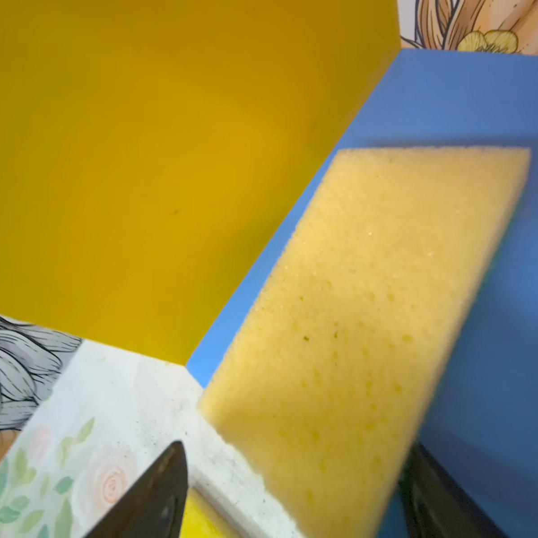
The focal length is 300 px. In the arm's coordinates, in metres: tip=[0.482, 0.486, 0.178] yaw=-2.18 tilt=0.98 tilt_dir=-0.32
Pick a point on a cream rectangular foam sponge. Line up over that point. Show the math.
Cream rectangular foam sponge: at (318, 395)
Spot straight below the gripper: (290, 457)
Gap right in the image: about 0.011 m
Gap up in the image: about 0.016 m
Image right, in the arm's axes = (cos(yaw), sin(yaw)) = (cos(-2.18), sin(-2.18)) = (-0.572, -0.820)
Image up, in the arm's axes = (-sin(yaw), cos(yaw)) = (0.820, -0.572)
Move = gap right * image right + gap up * image up = 0.011 * (-0.572, -0.820) + 0.016 * (0.820, -0.572) = (0.007, -0.018) m
Target = tip + move = (0.482, 0.486) + (0.007, -0.018) = (0.489, 0.468) m
Length of the move = sqrt(0.007^2 + (-0.018)^2) = 0.019 m
Lined up before the move (within 0.02 m)? 0.019 < 0.02, so yes
